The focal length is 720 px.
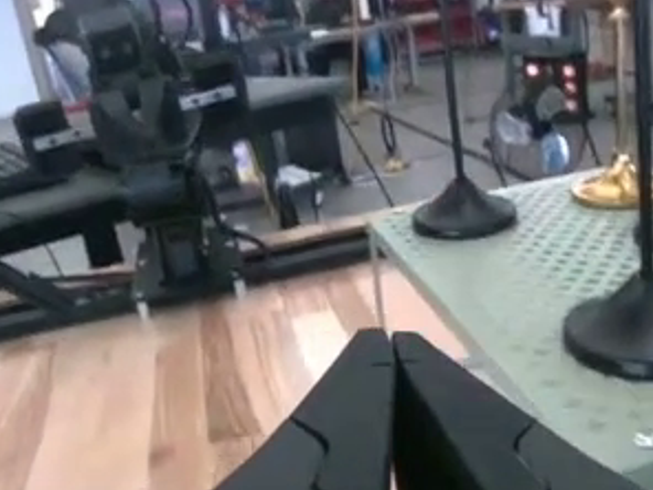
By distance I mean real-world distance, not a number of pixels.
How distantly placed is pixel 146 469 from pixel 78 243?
0.67 meters

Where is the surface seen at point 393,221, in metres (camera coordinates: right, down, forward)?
(0.047, -0.016, 0.504)

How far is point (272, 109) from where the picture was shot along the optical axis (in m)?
1.19

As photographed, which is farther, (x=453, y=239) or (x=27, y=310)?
(x=27, y=310)

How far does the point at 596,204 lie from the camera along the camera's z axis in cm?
46.4

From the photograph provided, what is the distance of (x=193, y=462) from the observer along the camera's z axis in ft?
1.66

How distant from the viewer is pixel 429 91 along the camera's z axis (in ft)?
17.44

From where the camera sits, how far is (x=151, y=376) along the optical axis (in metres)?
0.63

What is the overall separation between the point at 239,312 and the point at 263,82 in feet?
2.53

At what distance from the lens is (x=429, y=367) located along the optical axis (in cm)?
8.9

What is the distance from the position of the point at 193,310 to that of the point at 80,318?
0.12 m

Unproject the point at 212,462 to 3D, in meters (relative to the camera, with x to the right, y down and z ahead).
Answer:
(-0.079, 0.152, 0.503)

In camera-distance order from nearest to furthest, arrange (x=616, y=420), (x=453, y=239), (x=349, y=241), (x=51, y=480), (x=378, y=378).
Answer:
(x=378, y=378) < (x=616, y=420) < (x=453, y=239) < (x=51, y=480) < (x=349, y=241)

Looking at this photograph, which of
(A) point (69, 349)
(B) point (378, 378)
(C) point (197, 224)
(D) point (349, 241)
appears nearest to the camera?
(B) point (378, 378)

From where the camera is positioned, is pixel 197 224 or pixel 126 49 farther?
pixel 197 224

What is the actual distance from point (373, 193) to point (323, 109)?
8.814 ft

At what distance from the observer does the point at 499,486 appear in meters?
0.06

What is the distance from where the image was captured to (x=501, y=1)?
4665mm

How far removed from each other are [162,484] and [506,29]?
4724 mm

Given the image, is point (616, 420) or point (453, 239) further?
point (453, 239)

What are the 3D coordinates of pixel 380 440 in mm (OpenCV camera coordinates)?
(5, 19, 71)

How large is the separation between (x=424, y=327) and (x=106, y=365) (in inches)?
11.69

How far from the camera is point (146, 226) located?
0.78m
